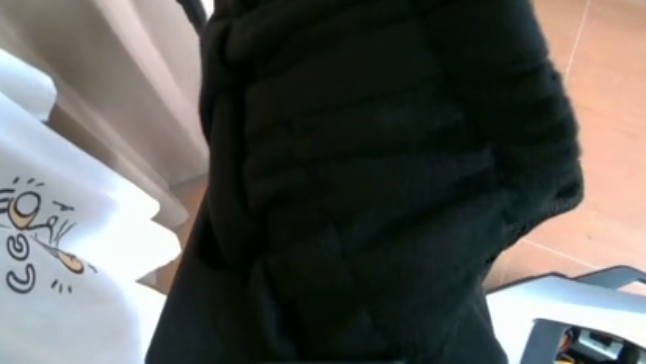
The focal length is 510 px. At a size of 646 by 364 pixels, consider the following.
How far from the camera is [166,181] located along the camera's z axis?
52.82 inches

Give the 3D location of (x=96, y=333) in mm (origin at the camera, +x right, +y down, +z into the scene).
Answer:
(-276, 185, 612)

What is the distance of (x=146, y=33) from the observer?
1.022 meters

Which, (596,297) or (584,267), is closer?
(596,297)

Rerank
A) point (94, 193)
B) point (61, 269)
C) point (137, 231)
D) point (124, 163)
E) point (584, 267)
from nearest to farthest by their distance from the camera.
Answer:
point (61, 269), point (94, 193), point (137, 231), point (124, 163), point (584, 267)

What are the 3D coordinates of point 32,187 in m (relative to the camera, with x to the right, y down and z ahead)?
(-0.358, 0.008, 0.595)

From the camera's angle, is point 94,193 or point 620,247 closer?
point 94,193

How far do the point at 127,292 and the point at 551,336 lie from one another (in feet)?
2.401

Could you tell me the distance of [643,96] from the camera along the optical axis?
4.628 feet

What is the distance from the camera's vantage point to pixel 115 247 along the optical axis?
808mm

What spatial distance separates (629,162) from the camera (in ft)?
4.427

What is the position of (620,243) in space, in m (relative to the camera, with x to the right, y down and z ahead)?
(0.677, 0.137, 1.278)

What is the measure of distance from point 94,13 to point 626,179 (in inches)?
49.47

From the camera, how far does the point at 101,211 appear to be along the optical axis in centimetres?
73.9

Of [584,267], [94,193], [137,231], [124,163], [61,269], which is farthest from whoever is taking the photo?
[584,267]

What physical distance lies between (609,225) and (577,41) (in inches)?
20.88

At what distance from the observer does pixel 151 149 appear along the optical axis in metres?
1.182

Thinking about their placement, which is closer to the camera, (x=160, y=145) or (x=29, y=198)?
(x=29, y=198)

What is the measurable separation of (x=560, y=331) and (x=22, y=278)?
88.0 centimetres

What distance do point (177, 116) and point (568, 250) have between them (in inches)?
37.58

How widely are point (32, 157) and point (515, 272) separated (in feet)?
3.516

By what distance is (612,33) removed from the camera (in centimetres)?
148.8

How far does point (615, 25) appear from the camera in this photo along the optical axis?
4.908ft
